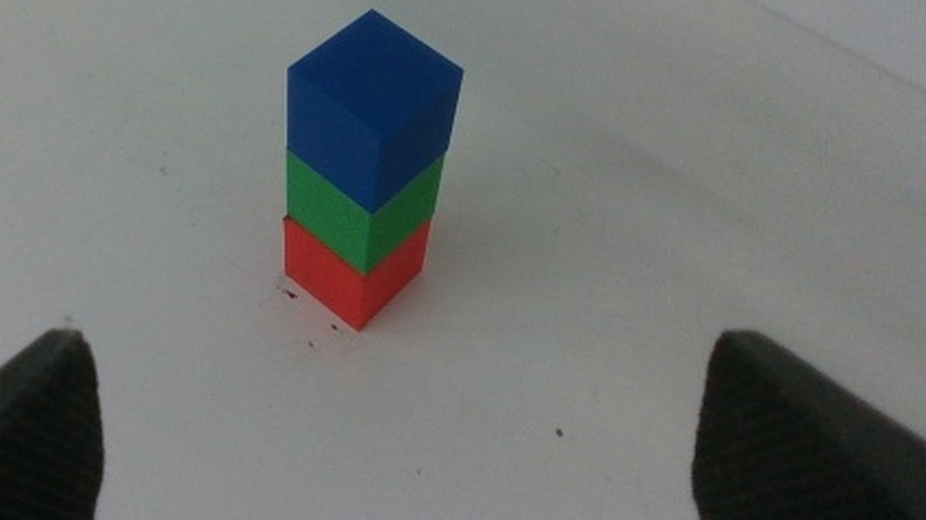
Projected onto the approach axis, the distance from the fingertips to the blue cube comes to 264 mm.
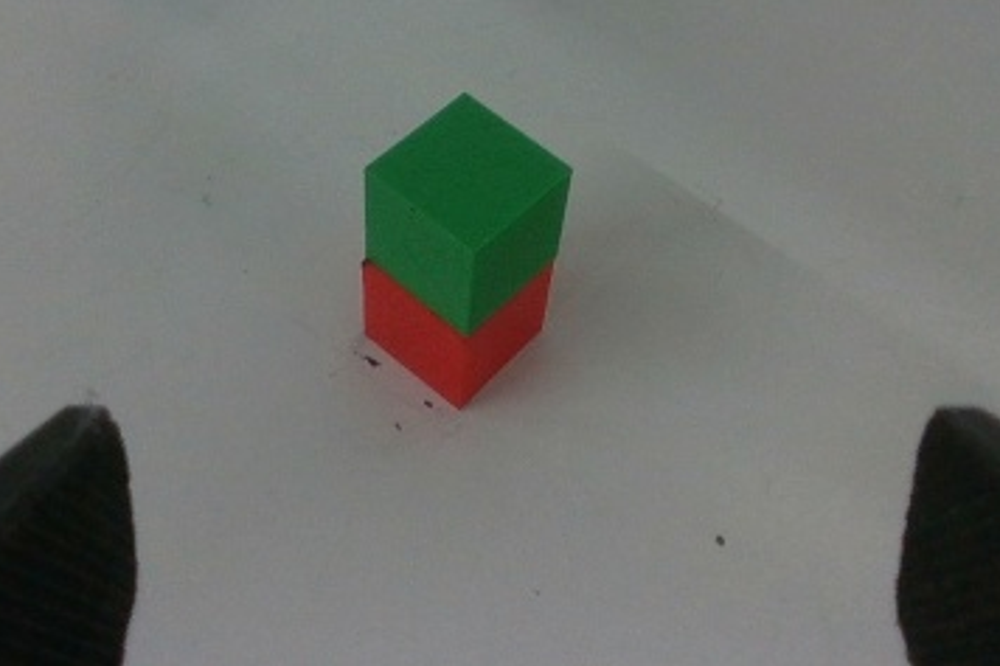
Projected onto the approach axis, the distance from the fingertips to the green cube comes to 283 mm.
